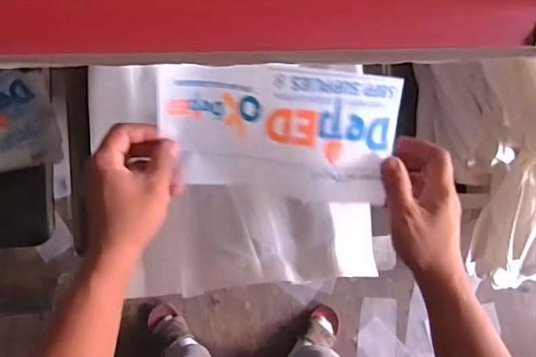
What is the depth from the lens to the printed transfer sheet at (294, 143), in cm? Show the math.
Edges: (156, 115), (395, 142)
True size across the view ≈ 23.1 cm
Apparent size = √((395 - 156)² + (142 - 115)²) = 241 px
Focal length ≈ 470 px
Depth = focal length × true size / apparent size = 470 × 23.1 / 241 = 45.0 cm
